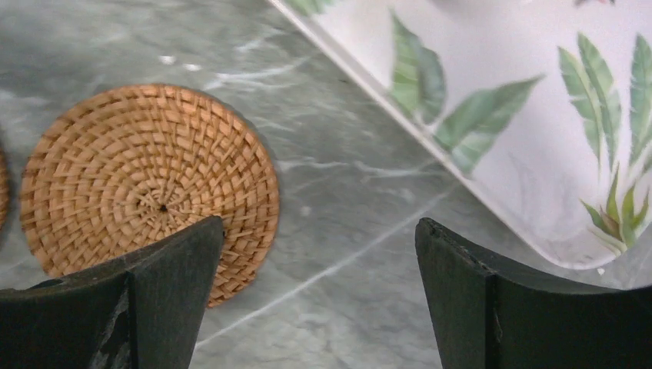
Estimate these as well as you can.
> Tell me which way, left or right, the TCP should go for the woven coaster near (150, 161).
Left, no doubt.
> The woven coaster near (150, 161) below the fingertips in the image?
No.
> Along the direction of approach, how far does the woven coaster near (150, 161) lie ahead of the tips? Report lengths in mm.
20 mm from the fingertips.
